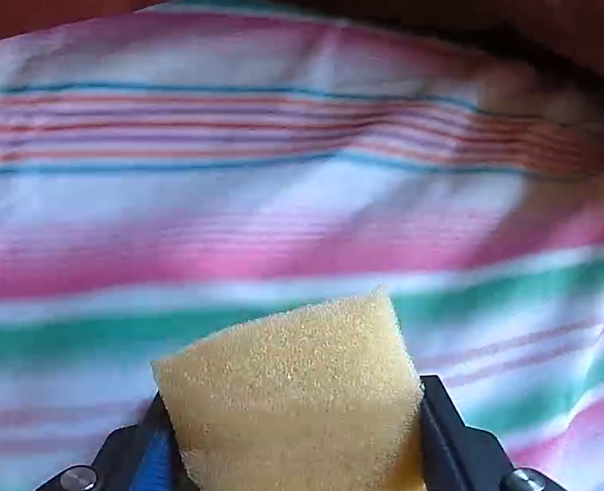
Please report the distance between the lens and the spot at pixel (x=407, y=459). about 3.8 inches
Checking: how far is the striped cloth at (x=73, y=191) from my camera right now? about 5.1 inches
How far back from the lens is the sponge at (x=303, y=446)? about 3.7 inches
